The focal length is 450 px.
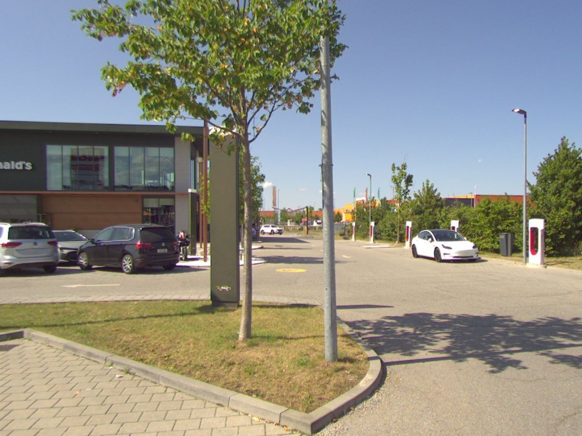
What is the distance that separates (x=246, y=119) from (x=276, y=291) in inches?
218

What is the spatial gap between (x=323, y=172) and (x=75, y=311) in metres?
5.41

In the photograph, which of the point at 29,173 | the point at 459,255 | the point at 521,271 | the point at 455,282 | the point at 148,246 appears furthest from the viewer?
the point at 29,173

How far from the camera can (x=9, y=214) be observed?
36.8 metres

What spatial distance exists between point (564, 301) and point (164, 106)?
8861mm

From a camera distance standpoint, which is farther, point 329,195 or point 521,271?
point 521,271

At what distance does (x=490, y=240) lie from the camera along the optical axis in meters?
24.2

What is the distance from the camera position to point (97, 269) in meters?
16.6

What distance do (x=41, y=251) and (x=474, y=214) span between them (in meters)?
21.4

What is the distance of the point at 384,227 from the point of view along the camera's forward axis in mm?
43824

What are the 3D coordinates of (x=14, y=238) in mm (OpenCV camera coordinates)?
(-8594, 620, 14522)

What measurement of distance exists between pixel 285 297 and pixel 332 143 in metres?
5.24

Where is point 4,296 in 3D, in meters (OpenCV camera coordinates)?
(-6.22, 1.64, 10.13)

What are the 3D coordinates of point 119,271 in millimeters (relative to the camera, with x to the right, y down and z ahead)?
(-5824, 1745, 15687)

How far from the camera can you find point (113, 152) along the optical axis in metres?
38.9

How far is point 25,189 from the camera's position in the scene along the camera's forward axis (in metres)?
38.0

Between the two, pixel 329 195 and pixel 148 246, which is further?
pixel 148 246

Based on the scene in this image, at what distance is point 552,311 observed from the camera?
8.08m

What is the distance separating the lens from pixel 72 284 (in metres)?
12.0

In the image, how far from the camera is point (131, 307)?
315 inches

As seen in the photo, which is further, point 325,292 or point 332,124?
point 325,292

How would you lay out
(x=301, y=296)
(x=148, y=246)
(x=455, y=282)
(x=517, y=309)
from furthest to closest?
(x=148, y=246) > (x=455, y=282) > (x=301, y=296) > (x=517, y=309)

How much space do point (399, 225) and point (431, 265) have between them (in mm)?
22284
